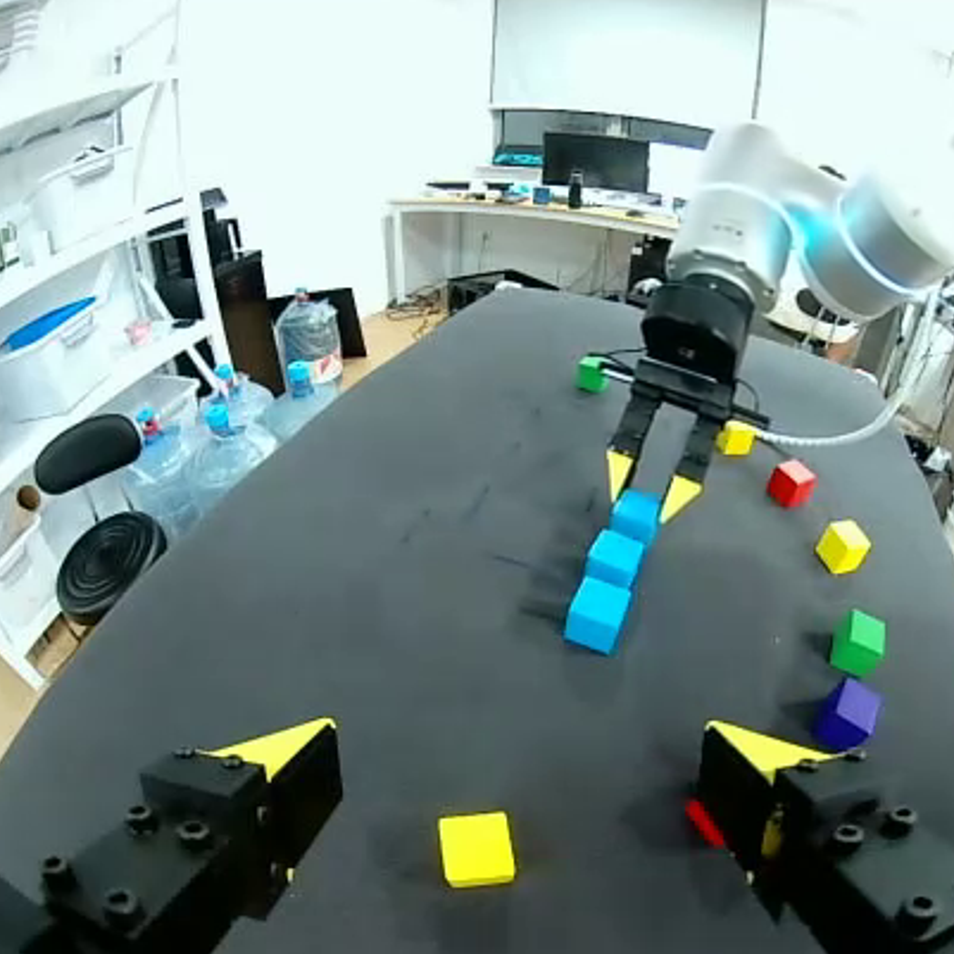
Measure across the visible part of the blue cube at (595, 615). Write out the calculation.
True span ~ 3.8 cm
Edges: (586, 645), (606, 584)
Span in the image = sqrt((606 - 586)**2 + (645 - 584)**2) = 64 px
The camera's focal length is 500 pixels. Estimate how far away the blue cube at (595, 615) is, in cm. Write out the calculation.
Depth = focal length * true span / span in the image = 500 * 3.8 / 64 = 29.7 cm
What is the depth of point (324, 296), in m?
1.903
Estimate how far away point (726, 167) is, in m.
0.296
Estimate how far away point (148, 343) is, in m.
1.159
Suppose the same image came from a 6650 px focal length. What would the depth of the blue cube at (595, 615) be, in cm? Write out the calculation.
Depth = focal length * true span / span in the image = 6650 * 3.8 / 64 = 394.8 cm
